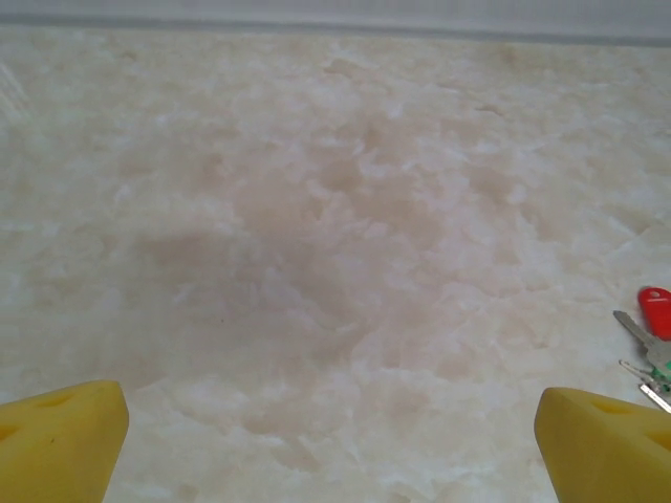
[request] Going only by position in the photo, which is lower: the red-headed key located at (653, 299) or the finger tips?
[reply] The finger tips are lower in the photo.
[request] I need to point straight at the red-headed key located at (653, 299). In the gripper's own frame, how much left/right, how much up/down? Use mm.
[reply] The gripper should go 244 millimeters to the right and 94 millimeters down.
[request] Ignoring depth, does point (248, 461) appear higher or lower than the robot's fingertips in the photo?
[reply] Point (248, 461) is lower in the photo.
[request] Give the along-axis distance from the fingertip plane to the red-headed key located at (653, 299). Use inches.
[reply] Around 7.7 inches forward.
